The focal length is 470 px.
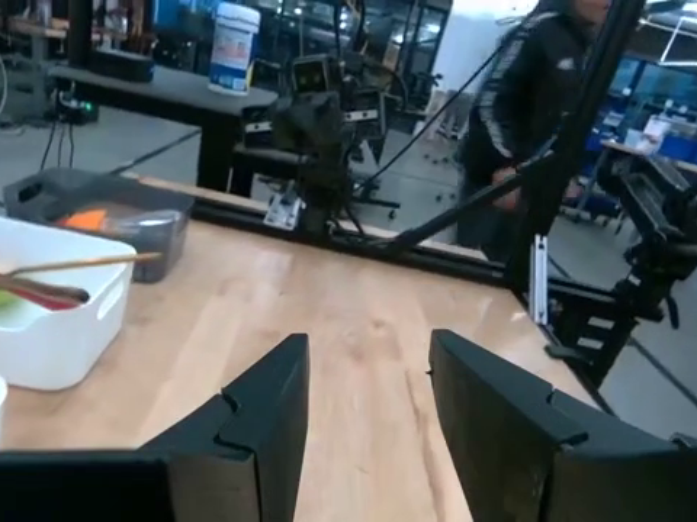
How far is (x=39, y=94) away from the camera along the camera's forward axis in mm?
4257

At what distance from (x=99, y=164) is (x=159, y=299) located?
10.874 ft

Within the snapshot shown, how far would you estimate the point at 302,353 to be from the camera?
0.093m

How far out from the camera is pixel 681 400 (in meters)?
2.277

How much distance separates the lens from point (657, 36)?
4.534m

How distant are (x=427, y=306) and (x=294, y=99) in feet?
1.101

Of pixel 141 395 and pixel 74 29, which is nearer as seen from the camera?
pixel 141 395

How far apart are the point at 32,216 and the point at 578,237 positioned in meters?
5.059

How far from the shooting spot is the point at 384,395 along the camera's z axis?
1.527ft

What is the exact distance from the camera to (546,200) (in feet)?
2.510

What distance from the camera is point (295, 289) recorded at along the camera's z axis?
24.65 inches

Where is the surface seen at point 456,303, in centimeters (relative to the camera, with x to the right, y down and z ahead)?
(16.1, 6.5, 71.5)

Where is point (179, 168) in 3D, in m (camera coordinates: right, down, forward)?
(-1.330, -0.722, 3.614)

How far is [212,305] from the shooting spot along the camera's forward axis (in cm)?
54.0

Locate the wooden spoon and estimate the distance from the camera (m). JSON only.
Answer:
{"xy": [93, 263], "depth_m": 0.419}

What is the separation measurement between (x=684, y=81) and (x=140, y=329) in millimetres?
5412

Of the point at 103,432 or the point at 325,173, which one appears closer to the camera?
the point at 103,432

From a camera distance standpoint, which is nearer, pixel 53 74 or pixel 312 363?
pixel 312 363
